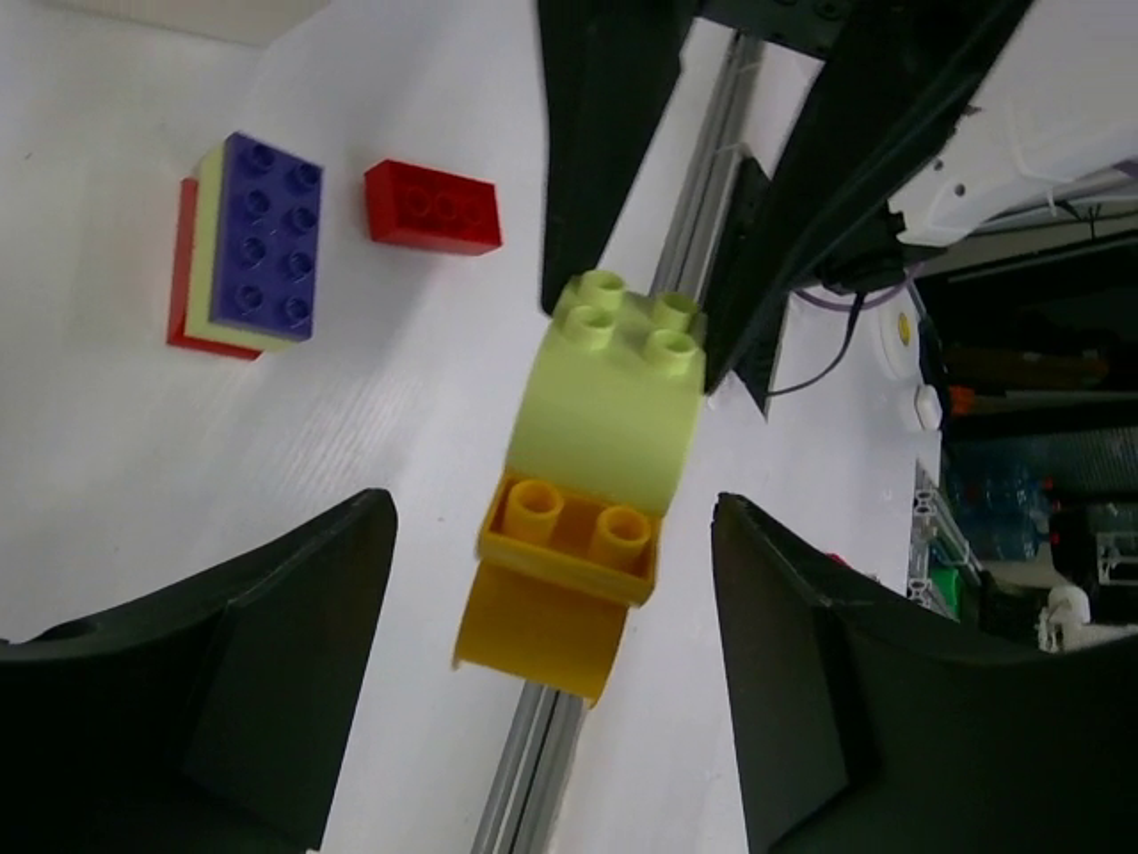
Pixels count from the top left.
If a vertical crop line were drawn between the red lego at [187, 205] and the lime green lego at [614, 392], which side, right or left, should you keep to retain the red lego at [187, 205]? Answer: left
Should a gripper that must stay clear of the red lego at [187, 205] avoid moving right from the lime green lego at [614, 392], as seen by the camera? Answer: no
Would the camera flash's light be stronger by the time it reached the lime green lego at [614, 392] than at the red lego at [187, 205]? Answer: yes
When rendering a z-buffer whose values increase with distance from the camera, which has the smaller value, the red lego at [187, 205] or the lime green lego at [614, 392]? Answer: the lime green lego
